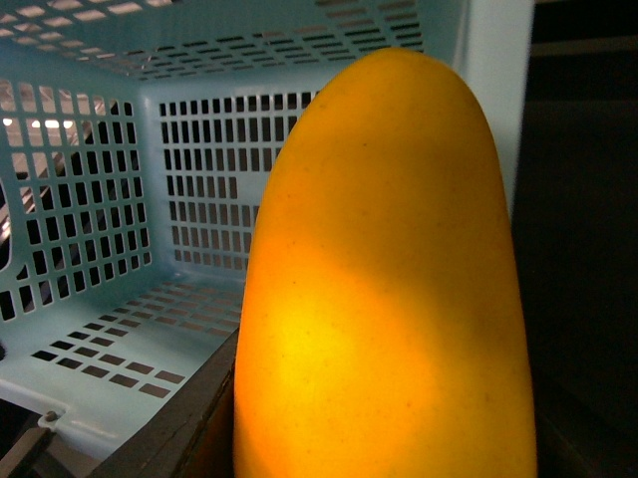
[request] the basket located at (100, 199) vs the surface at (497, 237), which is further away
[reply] basket located at (100, 199)
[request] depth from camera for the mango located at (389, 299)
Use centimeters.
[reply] 6.2
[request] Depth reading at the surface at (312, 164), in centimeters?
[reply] 7.1
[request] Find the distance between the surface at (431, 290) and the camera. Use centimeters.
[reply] 6.2
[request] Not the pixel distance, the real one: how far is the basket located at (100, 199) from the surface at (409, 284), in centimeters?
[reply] 39.2
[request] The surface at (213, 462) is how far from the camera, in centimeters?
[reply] 7.1
